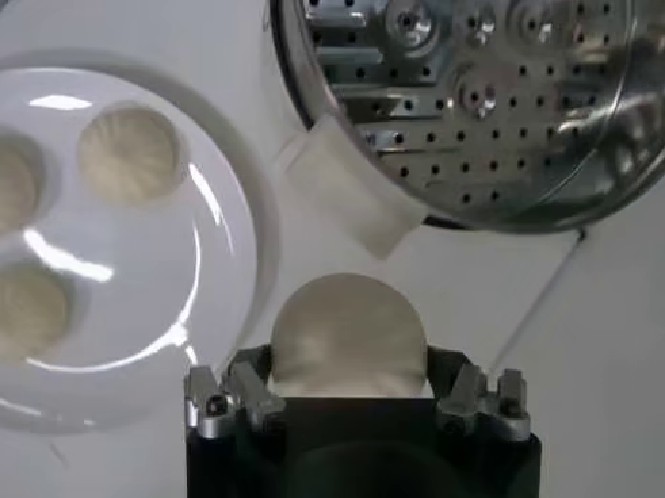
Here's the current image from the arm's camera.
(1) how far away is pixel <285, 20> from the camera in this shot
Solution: Roughly 0.26 m
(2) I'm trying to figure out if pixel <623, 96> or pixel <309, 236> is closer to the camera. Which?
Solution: Pixel <623, 96>
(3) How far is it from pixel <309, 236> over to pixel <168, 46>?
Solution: Roughly 0.22 m
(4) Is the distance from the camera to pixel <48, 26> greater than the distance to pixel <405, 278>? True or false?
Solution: False
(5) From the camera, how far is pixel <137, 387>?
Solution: Roughly 0.43 m
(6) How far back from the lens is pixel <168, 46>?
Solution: Roughly 0.41 m
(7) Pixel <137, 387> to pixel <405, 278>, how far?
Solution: Roughly 0.30 m
